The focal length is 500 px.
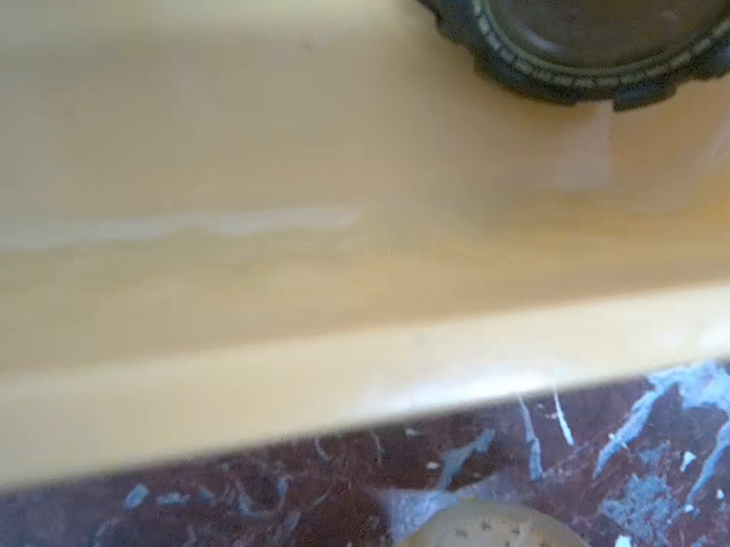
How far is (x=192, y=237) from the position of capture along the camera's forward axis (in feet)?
0.286

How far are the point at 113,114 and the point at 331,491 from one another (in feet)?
0.238

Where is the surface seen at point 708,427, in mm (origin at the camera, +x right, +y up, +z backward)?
(83, -35, -113)

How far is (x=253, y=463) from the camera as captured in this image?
95 millimetres

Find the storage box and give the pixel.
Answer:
(392, 377)

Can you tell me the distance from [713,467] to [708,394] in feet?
0.058

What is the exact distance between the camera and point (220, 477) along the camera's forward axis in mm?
94

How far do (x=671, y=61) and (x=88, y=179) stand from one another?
0.095m

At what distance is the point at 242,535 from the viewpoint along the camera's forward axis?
95mm

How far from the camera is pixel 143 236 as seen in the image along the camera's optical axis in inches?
3.40

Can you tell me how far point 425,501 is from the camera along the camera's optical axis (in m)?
0.101

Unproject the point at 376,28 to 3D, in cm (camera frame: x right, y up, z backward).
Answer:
(0.3, 4.0, -9.5)

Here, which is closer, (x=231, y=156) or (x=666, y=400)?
(x=231, y=156)

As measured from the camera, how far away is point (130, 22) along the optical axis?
0.088 m

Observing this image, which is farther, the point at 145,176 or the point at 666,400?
the point at 666,400

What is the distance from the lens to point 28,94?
3.36 inches

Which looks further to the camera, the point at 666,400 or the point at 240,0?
the point at 666,400
